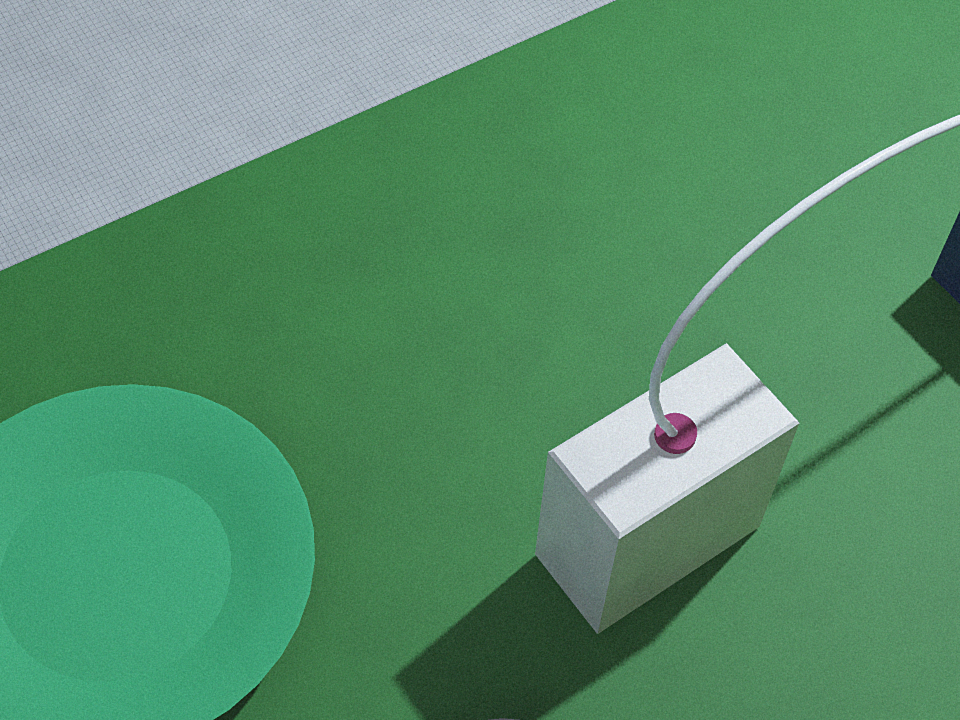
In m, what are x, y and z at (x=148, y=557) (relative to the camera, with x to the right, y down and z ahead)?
(-0.191, 0.114, 0.937)

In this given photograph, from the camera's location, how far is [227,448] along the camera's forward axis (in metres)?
0.964

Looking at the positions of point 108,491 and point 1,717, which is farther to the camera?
point 108,491

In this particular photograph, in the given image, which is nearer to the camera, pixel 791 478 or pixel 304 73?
pixel 791 478

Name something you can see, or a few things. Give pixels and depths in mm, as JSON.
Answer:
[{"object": "plate", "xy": [144, 557], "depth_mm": 937}]

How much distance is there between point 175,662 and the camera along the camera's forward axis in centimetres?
90.3

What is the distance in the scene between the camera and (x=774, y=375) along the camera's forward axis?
1020 mm

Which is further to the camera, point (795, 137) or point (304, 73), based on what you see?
point (304, 73)

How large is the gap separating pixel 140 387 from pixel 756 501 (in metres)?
0.370

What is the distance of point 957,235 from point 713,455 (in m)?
0.279

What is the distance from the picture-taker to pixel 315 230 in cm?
107.0

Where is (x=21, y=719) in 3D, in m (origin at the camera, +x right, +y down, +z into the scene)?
(-0.245, 0.192, 0.871)

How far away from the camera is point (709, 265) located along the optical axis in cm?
106.4

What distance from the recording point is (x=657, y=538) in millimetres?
857

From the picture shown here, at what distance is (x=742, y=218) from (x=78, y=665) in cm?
51.1

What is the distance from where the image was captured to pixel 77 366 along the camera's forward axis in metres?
1.010

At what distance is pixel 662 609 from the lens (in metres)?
0.933

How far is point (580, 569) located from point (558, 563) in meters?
0.029
